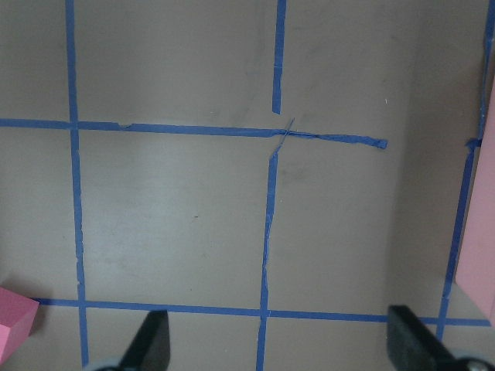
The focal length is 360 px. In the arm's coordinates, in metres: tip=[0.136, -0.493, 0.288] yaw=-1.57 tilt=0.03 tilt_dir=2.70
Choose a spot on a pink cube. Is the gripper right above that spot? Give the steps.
Pink cube: at (18, 309)
Where the gripper would land: (263, 202)
Offset right in the image ≈ -0.310 m
Offset up in the image ≈ -0.127 m
Image right, in the arm's axes = (cos(yaw), sin(yaw)) = (cos(-1.57), sin(-1.57)) = (0.001, -1.000)
Image up, in the arm's axes = (-sin(yaw), cos(yaw)) = (1.000, 0.001)
Move = offset right × image right + offset up × image up = -0.310 × (0.001, -1.000) + (-0.127) × (1.000, 0.001) = (-0.127, 0.310) m
Goal = tip + move = (0.136, -0.493) + (-0.127, 0.310) = (0.009, -0.183) m
Distance to move = √((-0.127)² + 0.310²) = 0.335 m
Lined up (within 0.02 m)? 0.335 ≥ 0.02, so no
